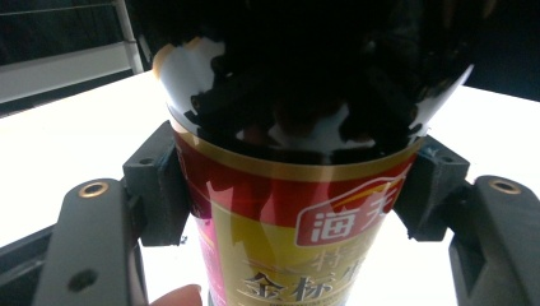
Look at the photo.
The point at 330,180 sits 0.060 m from the camera.
Given the point at 353,268 and the point at 112,219, the farther one from the lens is the point at 353,268.
The camera depth at the point at 348,264 is 0.082 m.
The depth of the point at 94,168 is 0.281 m.
In camera coordinates, the point at 241,269 has a depth of 0.082 m.
In camera coordinates, the point at 451,191 has a depth of 0.080 m.
